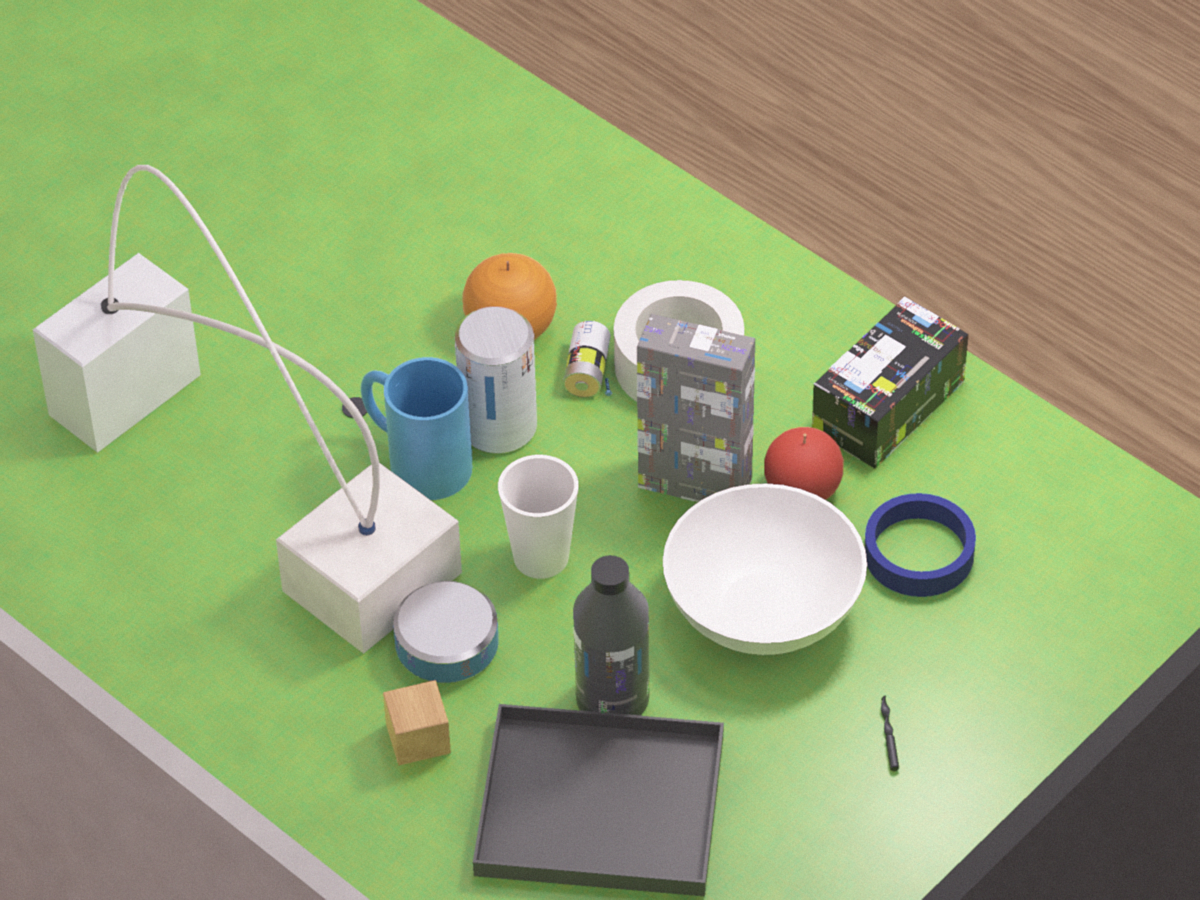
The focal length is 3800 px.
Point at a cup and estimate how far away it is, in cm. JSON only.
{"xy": [539, 513], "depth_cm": 318.1}
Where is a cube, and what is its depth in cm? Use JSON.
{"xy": [417, 722], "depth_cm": 302.6}
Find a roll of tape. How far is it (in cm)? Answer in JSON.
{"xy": [927, 511], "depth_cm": 320.1}
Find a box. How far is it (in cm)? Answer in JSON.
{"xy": [694, 408], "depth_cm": 313.4}
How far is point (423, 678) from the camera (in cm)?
310.2
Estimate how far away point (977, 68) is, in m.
4.516
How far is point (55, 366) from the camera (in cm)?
322.5
